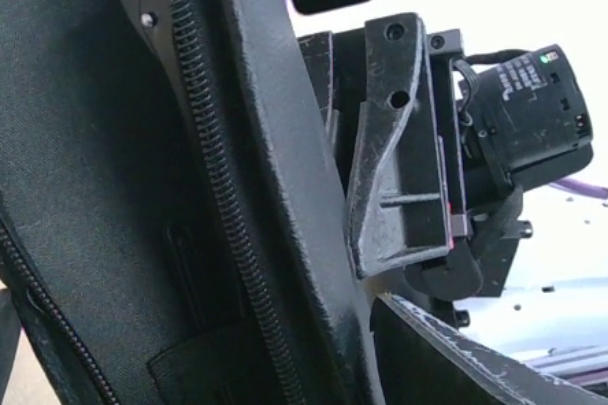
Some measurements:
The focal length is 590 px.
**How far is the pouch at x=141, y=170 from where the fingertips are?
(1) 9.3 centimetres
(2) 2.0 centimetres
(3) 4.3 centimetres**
3

